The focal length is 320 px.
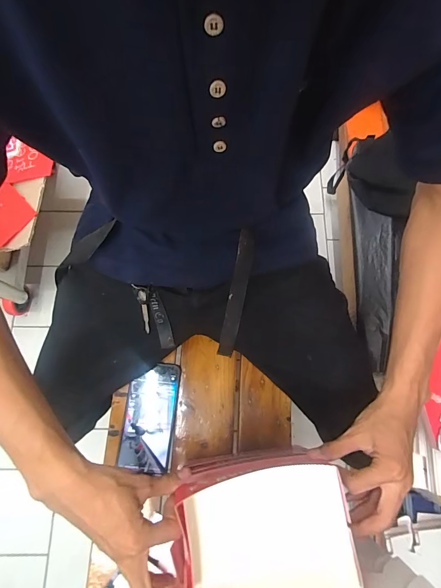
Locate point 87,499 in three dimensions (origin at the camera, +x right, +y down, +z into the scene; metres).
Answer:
(-0.129, 0.198, 0.304)

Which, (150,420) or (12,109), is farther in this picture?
(150,420)

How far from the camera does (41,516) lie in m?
0.851

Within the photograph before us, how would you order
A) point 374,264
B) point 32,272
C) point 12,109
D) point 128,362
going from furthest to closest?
1. point 32,272
2. point 374,264
3. point 128,362
4. point 12,109

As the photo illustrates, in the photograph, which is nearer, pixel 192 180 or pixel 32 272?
pixel 192 180

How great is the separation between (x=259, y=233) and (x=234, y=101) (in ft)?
0.576

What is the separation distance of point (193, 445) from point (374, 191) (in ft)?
2.305

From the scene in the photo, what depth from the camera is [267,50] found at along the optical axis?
19.0 cm

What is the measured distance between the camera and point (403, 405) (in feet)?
1.152

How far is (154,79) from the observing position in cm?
20.6

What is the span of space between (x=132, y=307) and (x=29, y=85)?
0.293 meters

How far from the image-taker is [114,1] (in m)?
0.163

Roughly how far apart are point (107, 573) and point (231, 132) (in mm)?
578

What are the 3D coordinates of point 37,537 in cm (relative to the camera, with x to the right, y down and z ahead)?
(-49.0, 65.2, 84.3)

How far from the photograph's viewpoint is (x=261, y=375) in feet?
1.725

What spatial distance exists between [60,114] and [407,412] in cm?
43.1

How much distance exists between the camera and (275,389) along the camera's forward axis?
1.707 ft

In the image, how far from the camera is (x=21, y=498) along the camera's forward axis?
2.780 feet

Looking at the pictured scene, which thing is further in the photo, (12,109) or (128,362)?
(128,362)

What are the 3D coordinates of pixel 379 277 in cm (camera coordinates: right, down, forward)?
(37.0, -3.7, 73.4)

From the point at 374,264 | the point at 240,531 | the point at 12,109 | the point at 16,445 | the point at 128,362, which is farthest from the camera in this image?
the point at 374,264

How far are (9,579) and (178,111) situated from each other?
3.839 feet

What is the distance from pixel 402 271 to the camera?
397 mm
